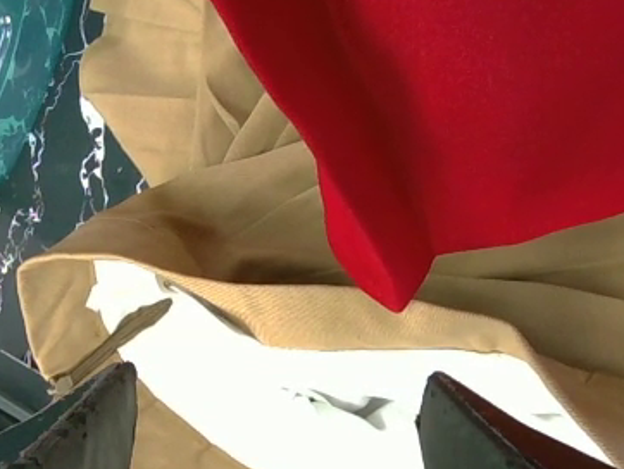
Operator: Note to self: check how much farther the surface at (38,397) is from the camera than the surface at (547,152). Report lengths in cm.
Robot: Approx. 28.3 cm.
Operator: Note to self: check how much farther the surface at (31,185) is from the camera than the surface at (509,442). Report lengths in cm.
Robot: Approx. 35.7 cm.
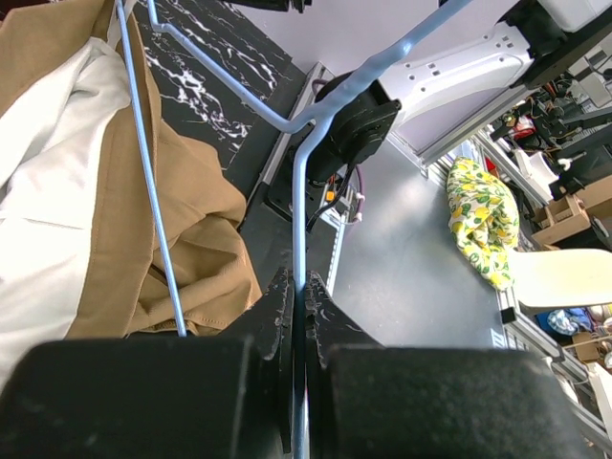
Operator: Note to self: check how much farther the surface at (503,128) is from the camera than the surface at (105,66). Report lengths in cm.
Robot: Approx. 90.2 cm.
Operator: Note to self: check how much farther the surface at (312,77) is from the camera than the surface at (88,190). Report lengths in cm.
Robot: Approx. 42.3 cm.
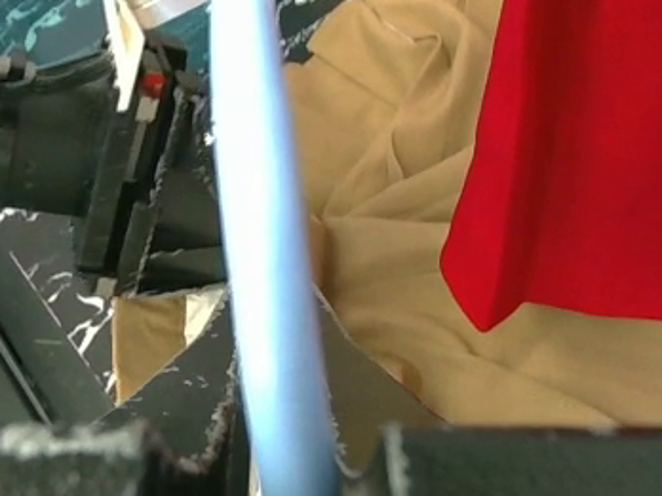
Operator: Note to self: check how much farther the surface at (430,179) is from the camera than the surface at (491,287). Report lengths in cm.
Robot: Approx. 14.8 cm.
